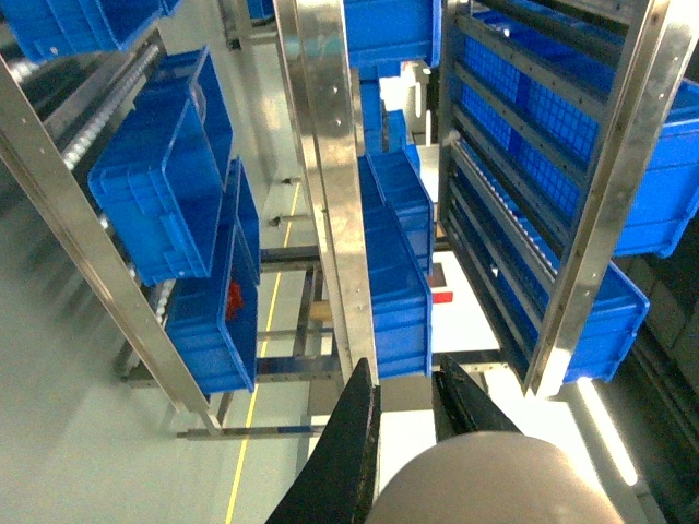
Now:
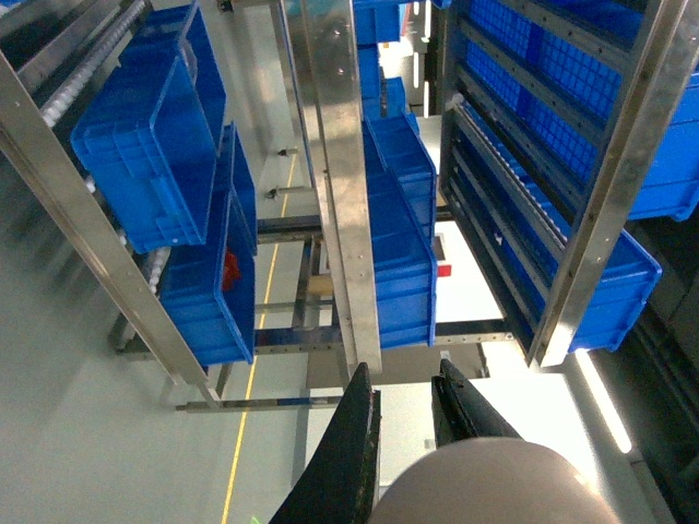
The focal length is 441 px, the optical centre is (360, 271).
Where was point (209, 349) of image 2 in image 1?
[211, 378]
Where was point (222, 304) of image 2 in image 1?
[225, 333]
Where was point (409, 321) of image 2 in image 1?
[406, 351]
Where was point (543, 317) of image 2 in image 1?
[536, 348]
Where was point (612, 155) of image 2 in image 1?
[594, 196]
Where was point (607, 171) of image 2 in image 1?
[591, 212]
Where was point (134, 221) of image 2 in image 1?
[144, 255]
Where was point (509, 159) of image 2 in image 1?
[503, 195]
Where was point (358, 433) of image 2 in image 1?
on the gripper
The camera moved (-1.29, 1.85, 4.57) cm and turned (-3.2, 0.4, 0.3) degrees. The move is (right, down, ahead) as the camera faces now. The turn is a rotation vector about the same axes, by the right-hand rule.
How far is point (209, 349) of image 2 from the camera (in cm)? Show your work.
Same point in image 1: (211, 378)
Lens distortion: small
Corrected for the turn = (211, 378) rotated by (3.2, -0.4, -0.3) degrees = (210, 353)
Disparity in y = 353 - 349 = 4 px, too small to triangulate
Depth by eye: about 131.7 cm
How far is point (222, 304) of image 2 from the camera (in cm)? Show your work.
Same point in image 1: (225, 333)
Lens distortion: small
Corrected for the turn = (225, 333) rotated by (3.2, -0.4, -0.3) degrees = (223, 309)
Disparity in y = 309 - 304 = 5 px, too small to triangulate
Depth by eye: about 115.8 cm
